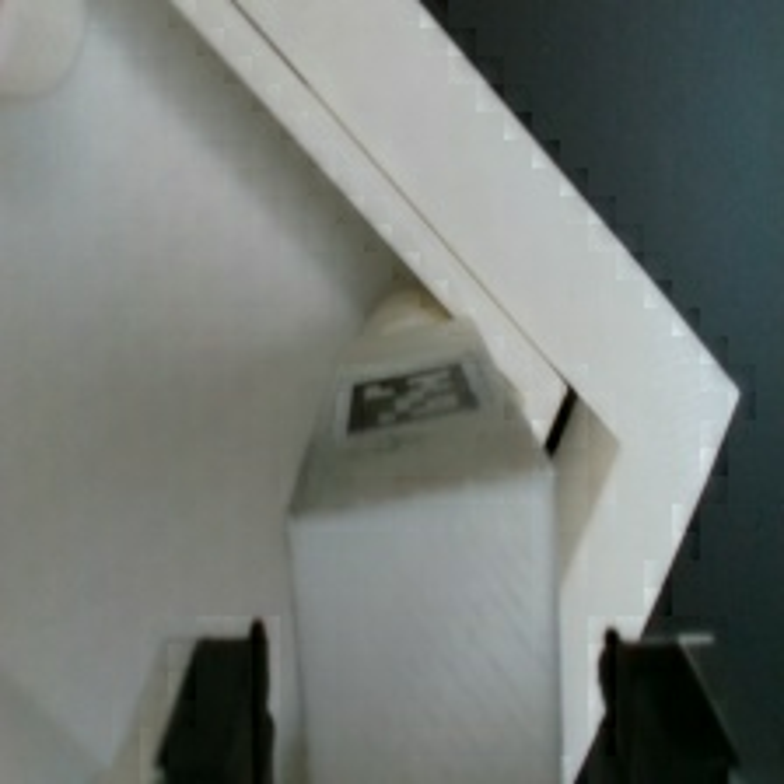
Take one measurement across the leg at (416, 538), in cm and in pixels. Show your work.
Actual size ≈ 3.2 cm
Edges: (292, 542), (554, 535)
Apparent size = √((554 - 292)² + (542 - 535)²) = 262 px
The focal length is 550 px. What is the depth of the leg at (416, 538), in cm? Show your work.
Distance = focal length · actual size / apparent size = 550 · 3.2 / 262 = 6.7 cm
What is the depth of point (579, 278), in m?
0.119
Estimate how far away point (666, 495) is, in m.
0.126
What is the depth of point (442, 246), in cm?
11.9
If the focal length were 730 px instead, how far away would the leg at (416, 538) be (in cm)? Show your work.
Distance = focal length · actual size / apparent size = 730 · 3.2 / 262 = 8.9 cm
